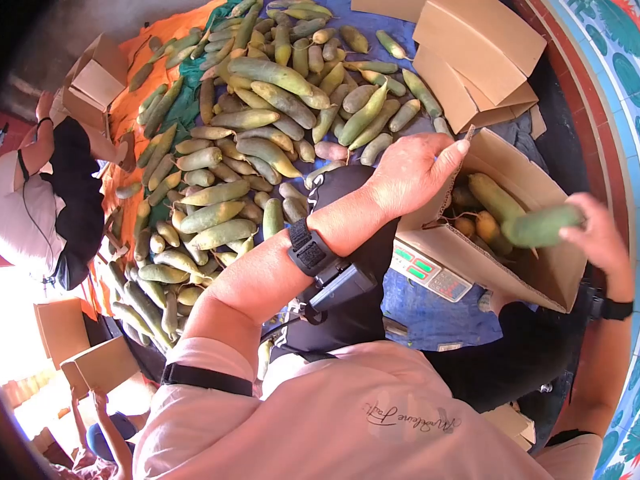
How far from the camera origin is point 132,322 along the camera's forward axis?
0.66 metres

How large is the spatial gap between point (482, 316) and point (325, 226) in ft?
2.65

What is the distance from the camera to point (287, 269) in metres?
0.24

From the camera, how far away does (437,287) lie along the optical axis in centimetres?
69.7

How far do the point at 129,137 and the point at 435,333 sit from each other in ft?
4.93

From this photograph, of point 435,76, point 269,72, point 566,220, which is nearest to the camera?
point 566,220

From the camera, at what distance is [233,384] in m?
0.19

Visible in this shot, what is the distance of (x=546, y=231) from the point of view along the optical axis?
244 mm

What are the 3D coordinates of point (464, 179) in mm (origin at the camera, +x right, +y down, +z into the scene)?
(305, -132, 451)

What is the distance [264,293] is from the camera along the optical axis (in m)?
0.24

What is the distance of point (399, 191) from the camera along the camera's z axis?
0.22 m

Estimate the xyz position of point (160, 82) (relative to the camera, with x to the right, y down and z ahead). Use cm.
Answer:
(-78.1, -72.4, 79.5)

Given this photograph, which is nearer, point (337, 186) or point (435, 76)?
point (337, 186)

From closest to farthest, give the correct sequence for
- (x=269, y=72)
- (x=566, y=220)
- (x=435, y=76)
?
(x=566, y=220) → (x=269, y=72) → (x=435, y=76)

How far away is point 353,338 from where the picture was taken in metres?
0.35

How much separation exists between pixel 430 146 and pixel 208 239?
0.64m

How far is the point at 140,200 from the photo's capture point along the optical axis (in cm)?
79.5

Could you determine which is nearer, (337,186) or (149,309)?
(337,186)

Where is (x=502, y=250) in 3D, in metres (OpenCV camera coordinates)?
(0.422, 0.026, 0.458)

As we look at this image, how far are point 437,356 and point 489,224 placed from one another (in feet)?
2.14

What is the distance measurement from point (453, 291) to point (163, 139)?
3.815 ft

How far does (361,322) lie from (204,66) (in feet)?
3.52

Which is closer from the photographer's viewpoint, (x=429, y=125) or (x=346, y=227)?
(x=346, y=227)
